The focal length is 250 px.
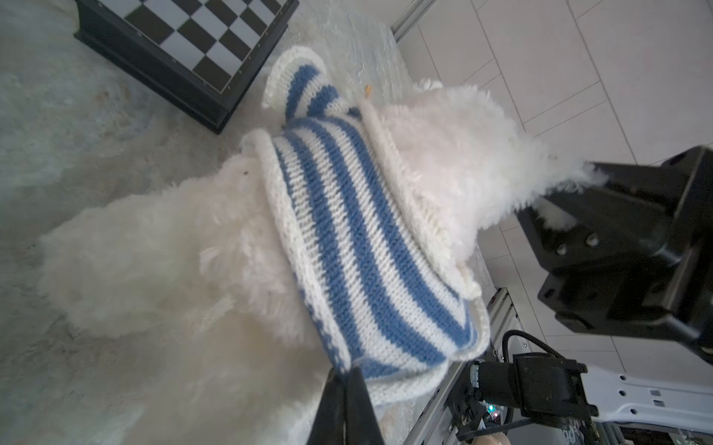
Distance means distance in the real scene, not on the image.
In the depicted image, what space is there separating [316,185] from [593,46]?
2.360 ft

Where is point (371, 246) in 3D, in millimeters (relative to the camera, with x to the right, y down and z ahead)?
(9, 3, 80)

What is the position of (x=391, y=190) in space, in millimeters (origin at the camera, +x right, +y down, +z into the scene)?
(16, -15, 85)

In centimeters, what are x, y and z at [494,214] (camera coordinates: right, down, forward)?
(7.0, -1.0, 11.6)

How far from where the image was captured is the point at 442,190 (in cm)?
9.2

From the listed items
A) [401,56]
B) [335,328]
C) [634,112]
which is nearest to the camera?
[335,328]

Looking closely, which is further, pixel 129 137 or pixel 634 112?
pixel 634 112

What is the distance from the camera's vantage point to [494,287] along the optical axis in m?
0.711

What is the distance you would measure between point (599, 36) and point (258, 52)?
63.6 centimetres

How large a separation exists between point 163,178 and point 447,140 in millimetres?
243

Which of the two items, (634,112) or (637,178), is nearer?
(637,178)

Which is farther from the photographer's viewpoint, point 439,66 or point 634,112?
point 439,66

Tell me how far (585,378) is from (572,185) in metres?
0.347

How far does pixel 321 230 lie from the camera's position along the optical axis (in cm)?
7.7

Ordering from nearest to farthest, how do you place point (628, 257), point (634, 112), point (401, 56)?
point (628, 257) < point (634, 112) < point (401, 56)

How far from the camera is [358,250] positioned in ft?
0.259

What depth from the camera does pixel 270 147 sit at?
0.082 metres

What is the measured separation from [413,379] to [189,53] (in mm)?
310

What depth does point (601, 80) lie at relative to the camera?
0.489 metres

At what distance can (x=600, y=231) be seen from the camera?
0.132m

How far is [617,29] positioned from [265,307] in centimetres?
75.5

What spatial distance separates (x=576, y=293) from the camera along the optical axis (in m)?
0.155

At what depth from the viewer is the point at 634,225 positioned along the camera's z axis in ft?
0.400
